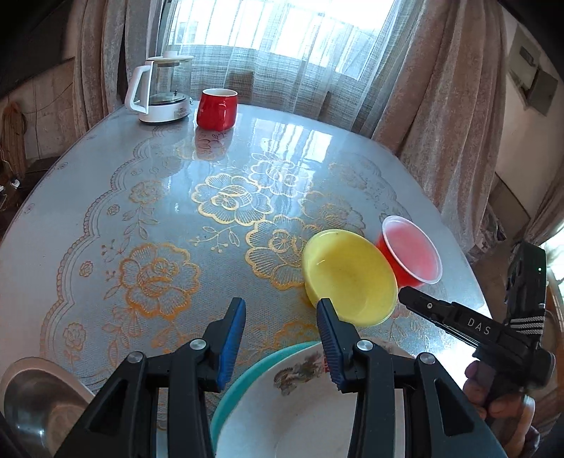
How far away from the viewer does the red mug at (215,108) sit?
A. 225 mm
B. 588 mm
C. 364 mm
C
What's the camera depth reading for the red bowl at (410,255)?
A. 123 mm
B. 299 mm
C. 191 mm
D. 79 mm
B
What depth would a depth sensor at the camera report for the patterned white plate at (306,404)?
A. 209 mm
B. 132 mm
B
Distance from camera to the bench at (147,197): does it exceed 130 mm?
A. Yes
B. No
A
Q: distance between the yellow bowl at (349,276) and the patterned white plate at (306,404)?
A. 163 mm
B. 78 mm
A
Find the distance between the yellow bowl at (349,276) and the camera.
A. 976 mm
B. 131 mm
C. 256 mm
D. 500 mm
C
